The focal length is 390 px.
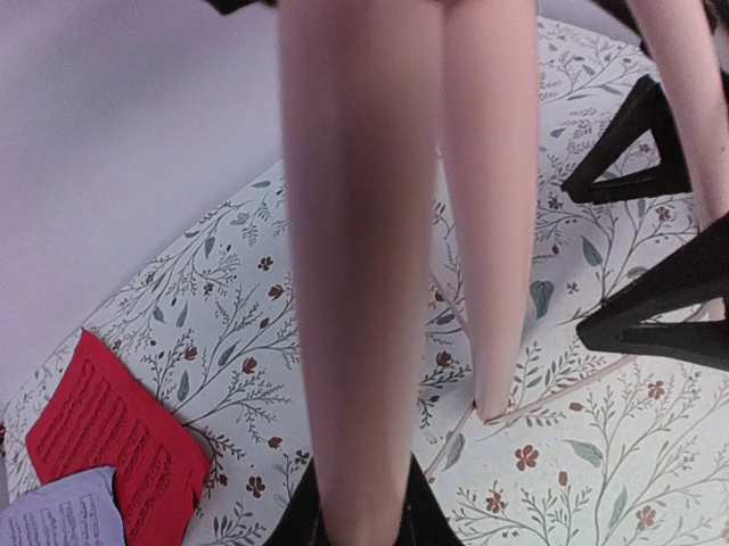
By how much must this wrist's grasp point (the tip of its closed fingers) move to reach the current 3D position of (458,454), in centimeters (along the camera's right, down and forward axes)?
(6.4, 7.2, 13.9)

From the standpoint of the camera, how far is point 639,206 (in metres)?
0.28

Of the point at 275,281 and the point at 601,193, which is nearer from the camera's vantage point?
the point at 601,193

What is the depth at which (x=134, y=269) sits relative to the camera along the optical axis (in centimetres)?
45.0

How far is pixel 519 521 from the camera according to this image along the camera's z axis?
0.20 meters

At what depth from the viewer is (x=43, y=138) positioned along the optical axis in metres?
0.30

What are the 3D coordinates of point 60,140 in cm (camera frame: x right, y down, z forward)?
(-31.7, -13.5, 31.1)

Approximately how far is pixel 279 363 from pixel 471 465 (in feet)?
0.57

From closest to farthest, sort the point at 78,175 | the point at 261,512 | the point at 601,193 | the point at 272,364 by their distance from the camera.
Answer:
the point at 601,193
the point at 261,512
the point at 272,364
the point at 78,175

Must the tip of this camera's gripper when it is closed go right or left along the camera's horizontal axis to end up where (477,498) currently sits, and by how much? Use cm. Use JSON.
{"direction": "right", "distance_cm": 7.5}

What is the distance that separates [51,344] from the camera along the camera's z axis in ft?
1.38

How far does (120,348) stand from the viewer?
1.264 feet

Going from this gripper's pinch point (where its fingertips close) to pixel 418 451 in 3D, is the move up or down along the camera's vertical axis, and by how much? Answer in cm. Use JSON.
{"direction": "down", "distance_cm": 7.3}

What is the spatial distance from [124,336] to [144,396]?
0.332ft

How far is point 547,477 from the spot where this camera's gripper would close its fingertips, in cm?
18.2

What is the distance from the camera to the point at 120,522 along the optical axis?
0.26m

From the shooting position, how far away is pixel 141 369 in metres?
0.36

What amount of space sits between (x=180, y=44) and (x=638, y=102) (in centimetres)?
40.8

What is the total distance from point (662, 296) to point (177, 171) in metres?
0.47

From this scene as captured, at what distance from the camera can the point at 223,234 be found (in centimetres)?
43.0

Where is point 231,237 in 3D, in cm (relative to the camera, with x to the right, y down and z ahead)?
(-14.7, -3.5, 42.4)

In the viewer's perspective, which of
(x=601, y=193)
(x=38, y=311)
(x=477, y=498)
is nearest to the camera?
(x=601, y=193)

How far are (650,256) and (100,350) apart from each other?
573 mm

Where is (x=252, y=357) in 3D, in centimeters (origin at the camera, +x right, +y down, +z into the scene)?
(-9.5, 7.9, 32.6)

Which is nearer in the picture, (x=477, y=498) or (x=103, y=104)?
(x=477, y=498)

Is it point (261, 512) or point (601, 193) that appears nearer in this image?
point (601, 193)

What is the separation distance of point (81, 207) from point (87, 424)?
0.25m
